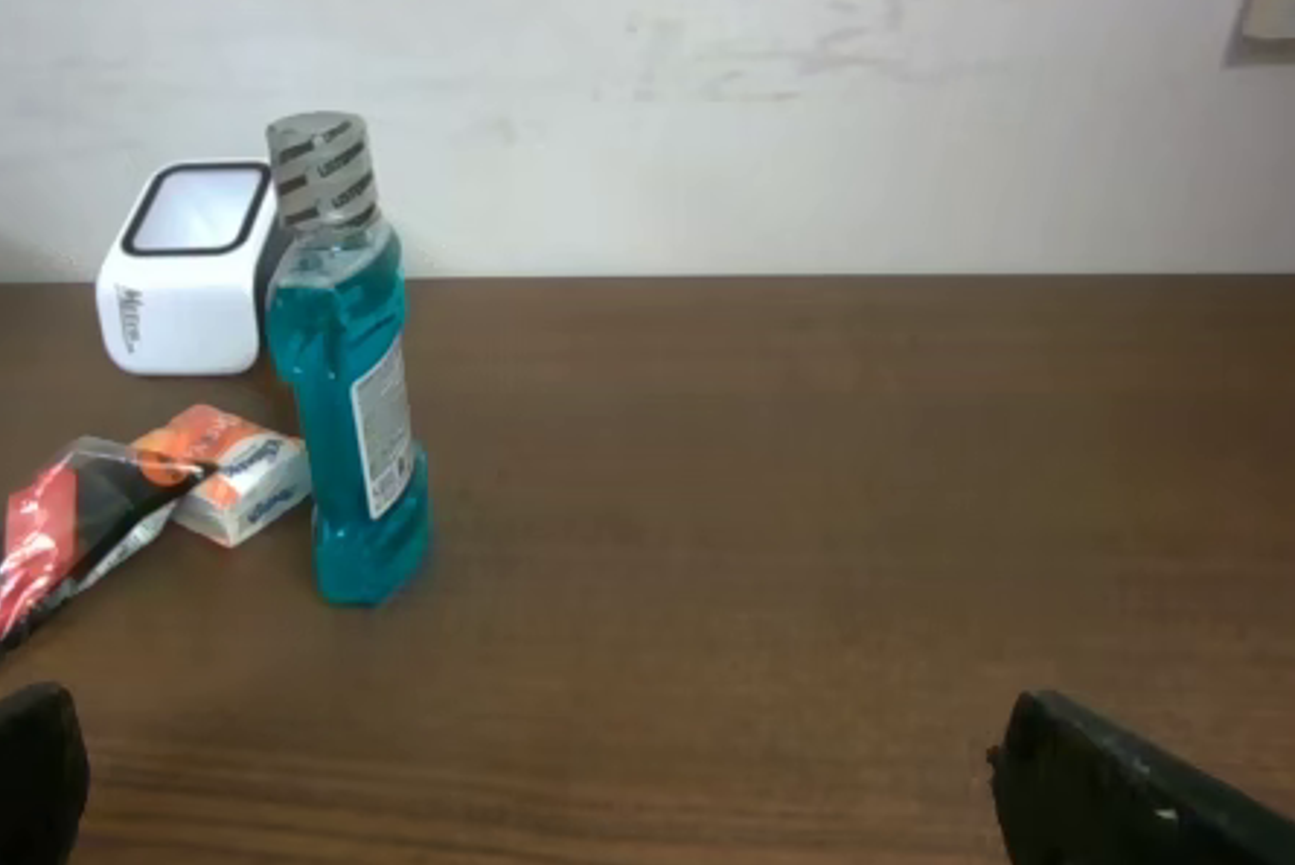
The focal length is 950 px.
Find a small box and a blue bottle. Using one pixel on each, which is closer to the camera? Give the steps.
Small box: pixel (257, 490), depth ≈ 39.0 cm
Blue bottle: pixel (333, 304), depth ≈ 29.7 cm
Comparison: 29.7 < 39.0
Closer to the camera: blue bottle
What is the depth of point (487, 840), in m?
0.272
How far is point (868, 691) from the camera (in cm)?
31.2
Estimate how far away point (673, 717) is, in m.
0.306
